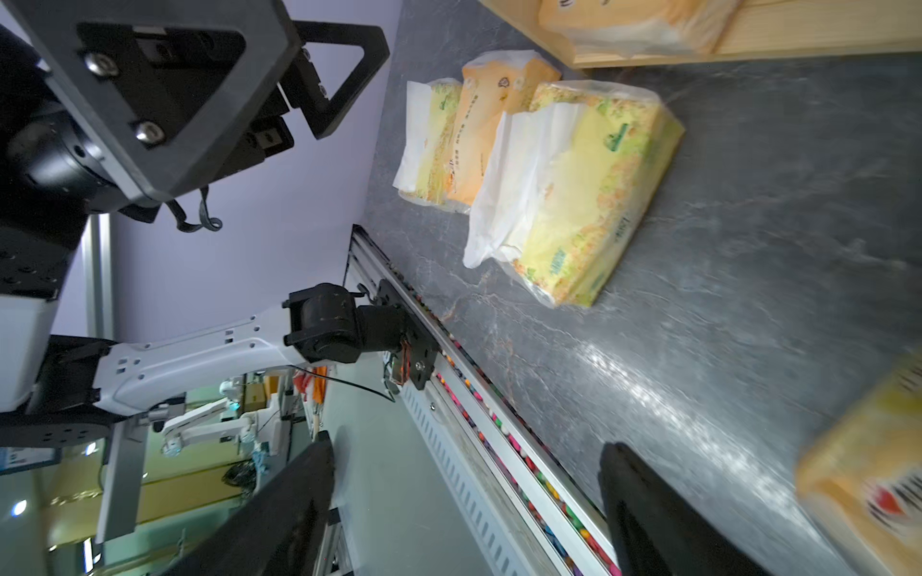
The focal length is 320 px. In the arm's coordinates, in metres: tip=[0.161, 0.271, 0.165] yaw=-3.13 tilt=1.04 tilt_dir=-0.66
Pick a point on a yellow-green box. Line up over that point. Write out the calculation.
Yellow-green box: at (583, 189)
Spot straight below the gripper: (680, 394)
Gap right in the image ≈ -0.029 m
Gap up in the image ≈ 0.113 m
Image right, in the arm's axes = (cos(yaw), sin(yaw)) = (cos(-3.13), sin(-3.13)) = (-1.000, -0.012)
Image up, in the arm's axes = (-sin(yaw), cos(yaw)) = (0.012, -1.000)
Move = gap right · image right + gap up · image up = -0.029 · (-1.000, -0.012) + 0.113 · (0.012, -1.000) = (0.030, -0.113) m
New position = tip + move = (0.161, 0.271) + (0.030, -0.113) = (0.191, 0.158) m
Distance to move = √(0.030² + (-0.113)²) = 0.117 m
Lined up before moving (within 0.02 m)? 0.117 ≥ 0.02, so no
